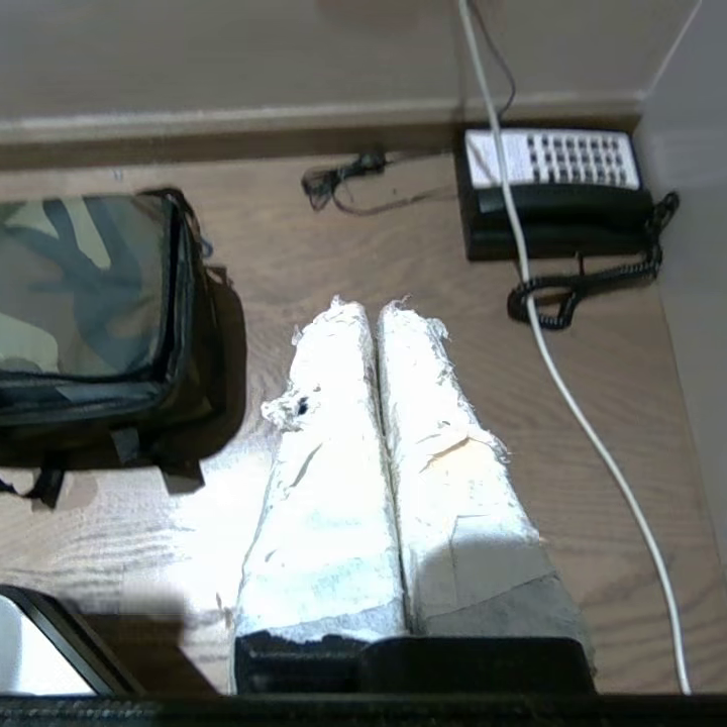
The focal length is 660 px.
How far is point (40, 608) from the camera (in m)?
0.421
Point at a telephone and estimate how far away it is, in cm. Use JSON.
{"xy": [589, 213], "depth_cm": 71.2}
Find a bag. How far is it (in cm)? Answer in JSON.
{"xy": [18, 336], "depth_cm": 57.2}
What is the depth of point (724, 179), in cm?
60.9
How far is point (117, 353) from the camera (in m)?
0.573
